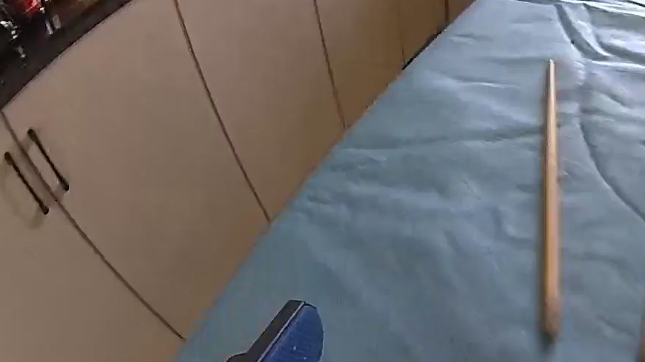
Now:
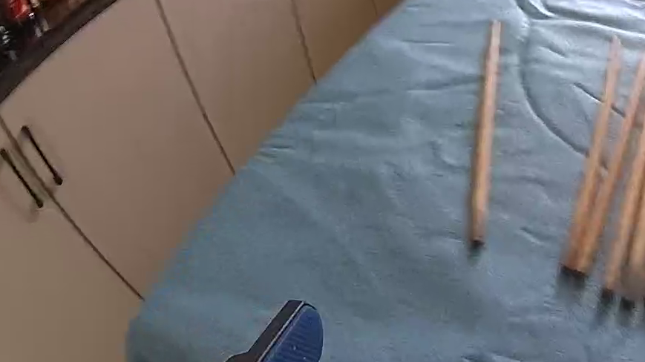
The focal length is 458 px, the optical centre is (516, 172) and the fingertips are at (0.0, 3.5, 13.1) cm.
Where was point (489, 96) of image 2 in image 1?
[551, 154]
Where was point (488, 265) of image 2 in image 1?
[563, 361]
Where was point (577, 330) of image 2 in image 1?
out of view
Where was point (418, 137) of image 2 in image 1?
[476, 201]
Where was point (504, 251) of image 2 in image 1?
[579, 344]
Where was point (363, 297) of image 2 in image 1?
out of view
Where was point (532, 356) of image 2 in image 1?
out of view
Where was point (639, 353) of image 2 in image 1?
out of view
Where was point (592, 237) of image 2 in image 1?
out of view
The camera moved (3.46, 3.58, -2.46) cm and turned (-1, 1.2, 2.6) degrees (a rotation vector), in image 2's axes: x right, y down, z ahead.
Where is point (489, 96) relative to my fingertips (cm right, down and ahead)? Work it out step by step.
Match in image 1: (551, 154)
Lens distortion: small
Corrected for the turn = (551, 154) rotated by (1, -1.2, -2.6) degrees = (540, 145)
Disparity in x = 540 - 489 = 51 px
Pixels from centre = 540 - 516 = 24 px
Depth = (focal length × move right - pixels from centre × move ahead) / disparity = (458 × 3.46 - 24 × (-2.46)) / 51 = (1584.68 - (-59.04)) / 51 = 1643.72 / 51 = 32.2 cm
Right of the camera = (x - centre x) × depth / focal length = (489 - 516) × 32.2 / 458 = -1.9 cm
Down from the camera = (y - centre y) × depth / focal length = (96 - 172) × 32.2 / 458 = -5.3 cm
Offset = (right, down, depth) - fingertips = (-1.9, -5.3, 32.2) - (0.0, 3.5, 13.1) = (-1.9, -8.8, 19.1) cm
Would the fingertips close on that exact spot? no
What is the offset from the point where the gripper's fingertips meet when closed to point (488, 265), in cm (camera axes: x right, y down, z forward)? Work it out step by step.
Match in image 1: (563, 361)
Lens distortion: too large to triangulate
Estimated depth ≈ 22.3 cm
Right of the camera = (x - centre x) × depth / focal length = (488 - 516) × 22.3 / 458 = -1.4 cm
Down from the camera = (y - centre y) × depth / focal length = (265 - 172) × 22.3 / 458 = 4.5 cm
Offset = (right, down, depth) - fingertips = (-1.4, 4.5, 22.3) - (0.0, 3.5, 13.1) = (-1.4, 1.0, 9.2) cm
Would the fingertips close on that exact spot? no
